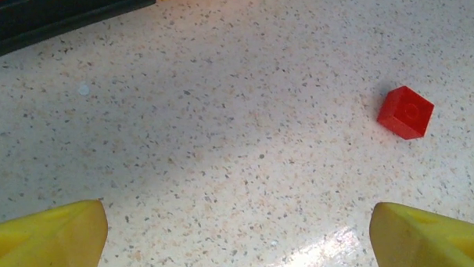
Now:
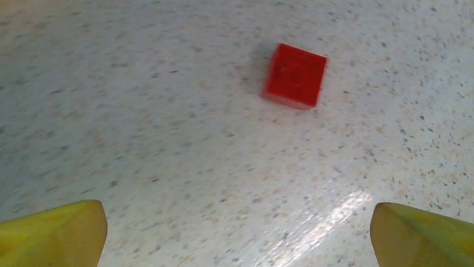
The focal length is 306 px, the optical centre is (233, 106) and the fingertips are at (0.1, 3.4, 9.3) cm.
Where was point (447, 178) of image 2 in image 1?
out of view
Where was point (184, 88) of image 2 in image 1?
[322, 99]
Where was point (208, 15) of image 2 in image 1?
[346, 52]
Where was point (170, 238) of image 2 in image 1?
[295, 210]
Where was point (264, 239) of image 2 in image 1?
[362, 231]
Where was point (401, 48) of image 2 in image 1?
[473, 115]
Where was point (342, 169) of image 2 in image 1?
[423, 192]
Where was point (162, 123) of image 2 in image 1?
[303, 120]
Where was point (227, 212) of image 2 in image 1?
[338, 202]
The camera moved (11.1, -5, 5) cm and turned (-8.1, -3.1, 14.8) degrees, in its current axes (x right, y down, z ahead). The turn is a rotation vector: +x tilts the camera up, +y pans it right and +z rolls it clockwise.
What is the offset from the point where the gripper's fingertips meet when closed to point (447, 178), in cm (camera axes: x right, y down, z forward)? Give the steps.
Match in image 1: out of view, so can't triangulate
Depth by eye ≈ 20.9 cm
Right of the camera ≈ 14.8 cm
Down from the camera ≈ 4.9 cm
Offset = (right, down, depth) − fingertips = (14.8, 4.9, 20.9) − (0.1, 3.4, 9.3) = (14.7, 1.5, 11.6) cm
If I closed now, would that point be between the fingertips? no
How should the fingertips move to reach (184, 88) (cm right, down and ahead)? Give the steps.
Match in image 1: (322, 99)
Lens distortion: small
Corrected for the turn = (322, 99) rotated by (8.1, 3.1, -14.8) degrees = (331, 30)
Disparity in x = 331 − 184 = 147 px
Pixels from centre = 331 − 233 = 98 px
Depth = (focal length × move right − pixels from centre × move ahead) / disparity = (306 × 11.1 − 98 × 5) / 147 = (3396.6 − 490) / 147 = 2906.6 / 147 = 19.8 cm
Right of the camera = (x − centre x) × depth / focal length = (184 − 233) × 19.8 / 306 = -3.2 cm
Down from the camera = (y − centre y) × depth / focal length = (88 − 106) × 19.8 / 306 = -1.2 cm
Offset = (right, down, depth) − fingertips = (-3.2, -1.2, 19.8) − (0.1, 3.4, 9.3) = (-3.3, -4.6, 10.5) cm
If I closed now, would that point be between the fingertips? no
